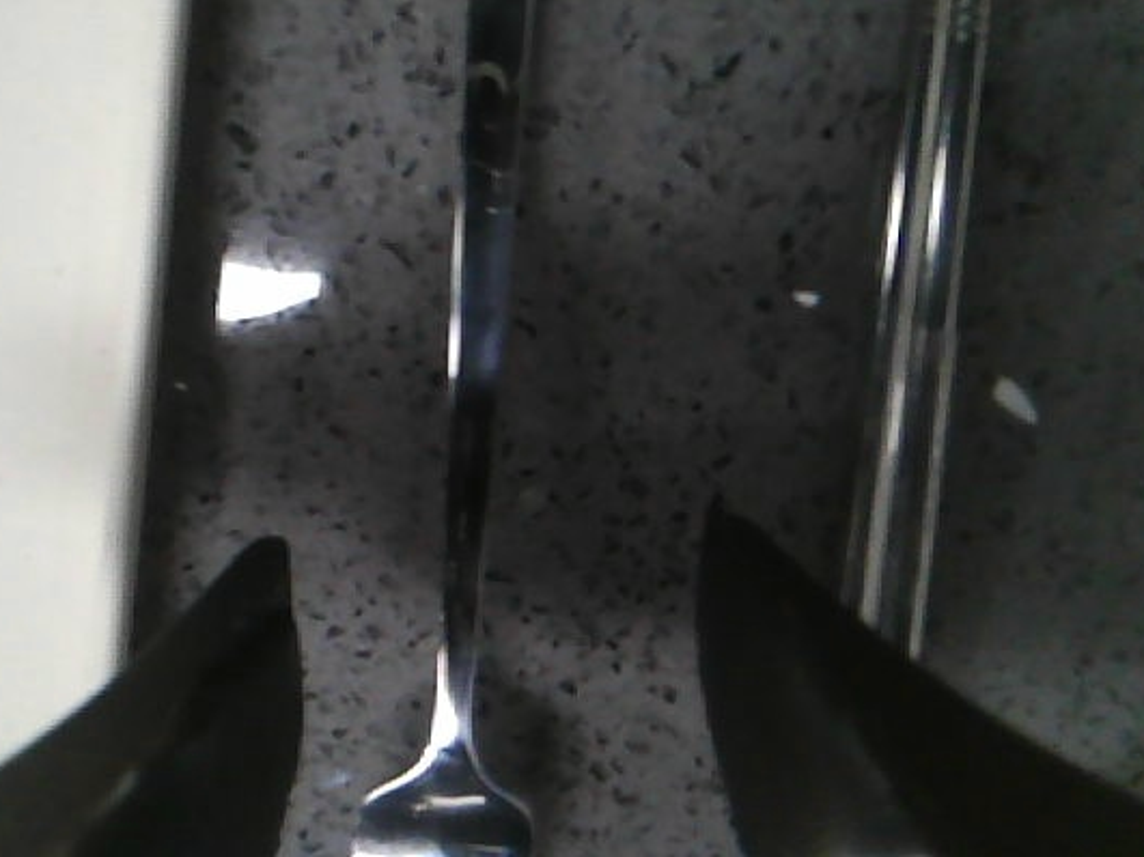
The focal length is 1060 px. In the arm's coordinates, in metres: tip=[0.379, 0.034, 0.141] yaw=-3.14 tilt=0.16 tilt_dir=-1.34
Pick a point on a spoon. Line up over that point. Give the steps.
Spoon: at (444, 808)
Going straight down, the gripper lands at: (510, 506)
Gap right in the image: about -0.010 m
Gap up in the image: about -0.042 m
Image right, in the arm's axes = (cos(yaw), sin(yaw)) = (cos(-3.14), sin(-3.14)) = (-1.000, -0.002)
Image up, in the arm's axes = (-sin(yaw), cos(yaw)) = (0.002, -1.000)
Move = gap right * image right + gap up * image up = -0.010 * (-1.000, -0.002) + (-0.042) * (0.002, -1.000) = (0.010, 0.042) m
New position = tip + move = (0.379, 0.034) + (0.010, 0.042) = (0.389, 0.076) m
Length of the move = sqrt(0.010^2 + 0.042^2) = 0.043 m
Lined up already (within 0.02 m)? 0.043 >= 0.02, so no
